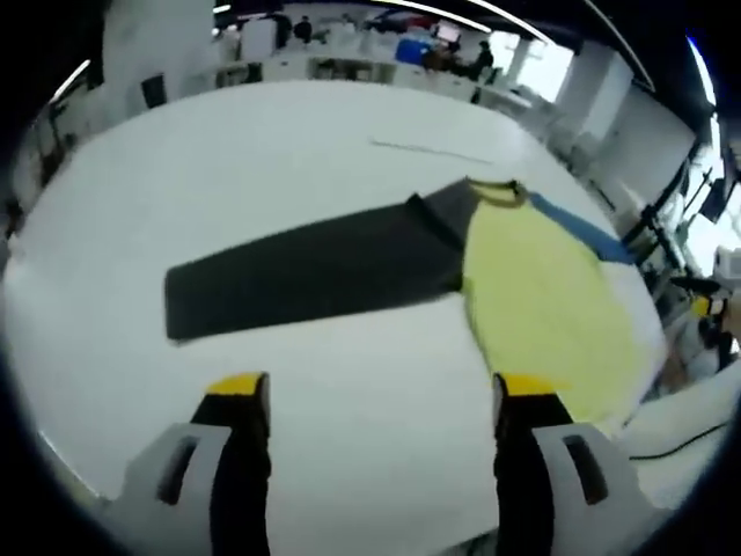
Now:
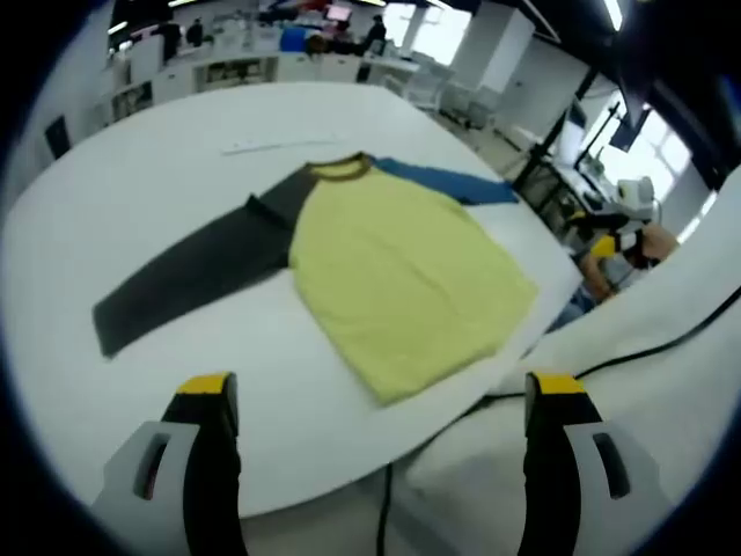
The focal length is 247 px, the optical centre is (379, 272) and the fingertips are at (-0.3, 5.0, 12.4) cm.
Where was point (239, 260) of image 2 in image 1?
[400, 267]
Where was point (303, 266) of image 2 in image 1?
[477, 294]
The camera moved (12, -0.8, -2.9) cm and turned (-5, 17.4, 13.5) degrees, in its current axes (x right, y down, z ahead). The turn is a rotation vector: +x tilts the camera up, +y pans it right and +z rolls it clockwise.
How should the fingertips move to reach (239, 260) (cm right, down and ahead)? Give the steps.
Same point in image 1: (400, 267)
Lens distortion: too large to triangulate
Depth by eye ≈ 27.6 cm
Right of the camera ≈ -17.9 cm
Down from the camera ≈ -1.6 cm
From the fingertips = (right, down, depth) - fingertips = (-17.9, -1.6, 27.6) - (-0.3, 5.0, 12.4) = (-17.6, -6.6, 15.2) cm
Between the fingers? no
